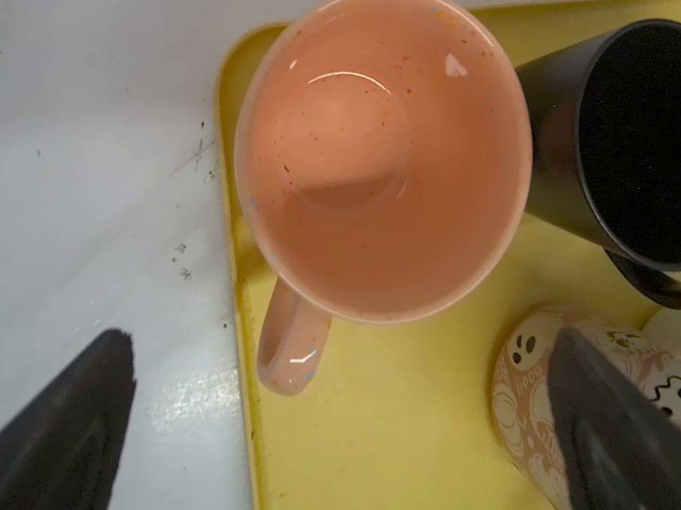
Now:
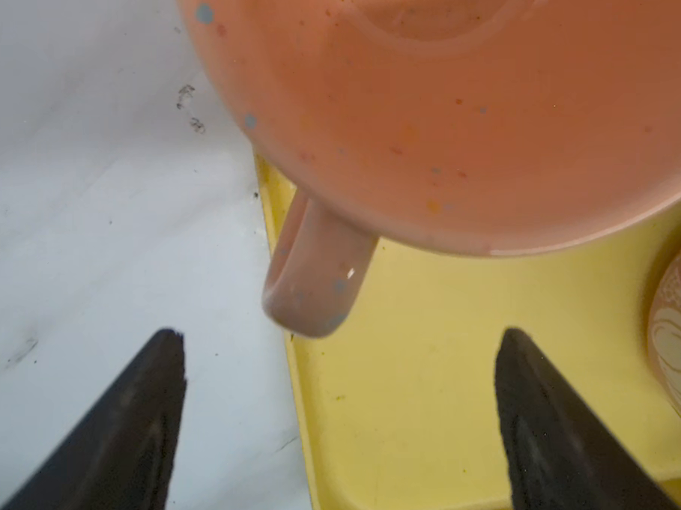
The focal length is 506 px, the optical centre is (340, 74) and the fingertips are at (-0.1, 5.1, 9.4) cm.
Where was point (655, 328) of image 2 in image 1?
[494, 401]
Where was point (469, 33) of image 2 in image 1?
[363, 207]
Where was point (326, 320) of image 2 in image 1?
[304, 378]
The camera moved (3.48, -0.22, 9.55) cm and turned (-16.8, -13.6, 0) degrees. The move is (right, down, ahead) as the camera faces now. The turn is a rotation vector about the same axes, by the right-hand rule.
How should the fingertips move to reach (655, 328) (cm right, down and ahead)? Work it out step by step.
Same point in image 1: (494, 401)
Lens distortion: small, but non-square pixels can throw off triangulation
Depth by eye ≈ 17.3 cm
Right of the camera ≈ 10.8 cm
Down from the camera ≈ 8.1 cm
From the fingertips = (right, down, depth) − fingertips = (10.8, 8.1, 17.3) − (-0.1, 5.1, 9.4) = (10.9, 3.0, 7.9) cm
Would the fingertips close on that exact spot? no
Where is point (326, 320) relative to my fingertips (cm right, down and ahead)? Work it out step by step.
Same point in image 1: (304, 378)
Lens distortion: small, but non-square pixels can throw off triangulation
Depth by eye ≈ 10.2 cm
Right of the camera ≈ -0.3 cm
Down from the camera ≈ 4.6 cm
From the fingertips = (right, down, depth) − fingertips = (-0.3, 4.6, 10.2) − (-0.1, 5.1, 9.4) = (-0.2, -0.5, 0.8) cm
Would the fingertips close on that exact spot? maybe
